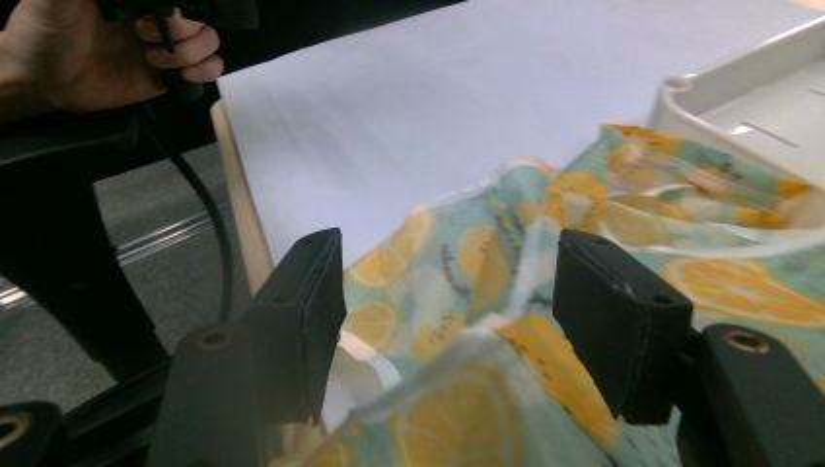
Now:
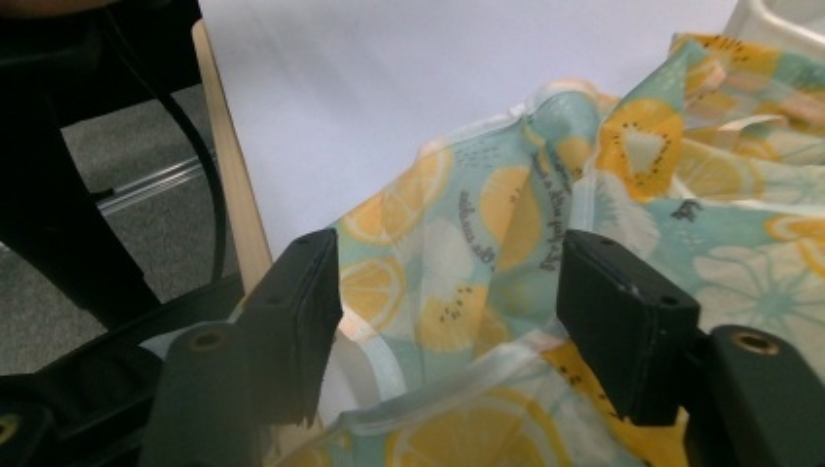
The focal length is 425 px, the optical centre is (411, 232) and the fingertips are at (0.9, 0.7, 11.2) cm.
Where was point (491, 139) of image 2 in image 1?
[464, 204]
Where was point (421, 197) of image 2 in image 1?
[410, 249]
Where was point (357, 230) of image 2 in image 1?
[359, 278]
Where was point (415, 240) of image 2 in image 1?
[407, 282]
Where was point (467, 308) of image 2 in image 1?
[451, 331]
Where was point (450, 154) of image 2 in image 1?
[433, 215]
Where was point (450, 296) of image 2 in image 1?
[437, 323]
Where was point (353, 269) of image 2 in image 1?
[357, 309]
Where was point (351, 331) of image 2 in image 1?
[358, 353]
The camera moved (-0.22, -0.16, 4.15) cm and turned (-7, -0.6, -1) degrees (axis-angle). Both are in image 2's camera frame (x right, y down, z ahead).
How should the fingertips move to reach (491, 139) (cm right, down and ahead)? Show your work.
Match in image 1: (464, 204)
Lens distortion: small
Corrected for the turn = (464, 204) rotated by (7, 0.6, 1) degrees = (470, 152)
Parallax in x = 470 - 491 = -21 px
Pixels from centre = 470 - 411 = 59 px
Depth = (focal length * move right - pixels from centre * move ahead) / parallax = (425 * (-0.22) - 59 * 4.15) / (-21) = (-93.5 - 244.85) / (-21) = -338.35 / (-21) = 16.1 cm
Right of the camera = (x - centre x) * depth / focal length = (491 - 411) * 16.1 / 425 = 3.0 cm
Down from the camera = (y - centre y) * depth / focal length = (139 - 232) * 16.1 / 425 = -3.5 cm
From the fingertips = (right, down, depth) - fingertips = (3.0, -3.5, 16.1) - (0.9, 0.7, 11.2) = (2.1, -4.2, 4.9) cm
Between the fingers? no
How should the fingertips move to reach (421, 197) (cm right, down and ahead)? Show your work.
Match in image 1: (410, 249)
Lens distortion: small
Corrected for the turn = (410, 249) rotated by (7, 0.6, 1) degrees = (415, 197)
Parallax in x = 415 - 421 = -6 px, too small to triangulate
Depth by eye ~ 16.8 cm
Right of the camera = (x - centre x) * depth / focal length = (421 - 411) * 16.8 / 425 = 0.4 cm
Down from the camera = (y - centre y) * depth / focal length = (197 - 232) * 16.8 / 425 = -1.4 cm
From the fingertips = (right, down, depth) - fingertips = (0.4, -1.4, 16.8) - (0.9, 0.7, 11.2) = (-0.5, -2.1, 5.6) cm
Between the fingers? no
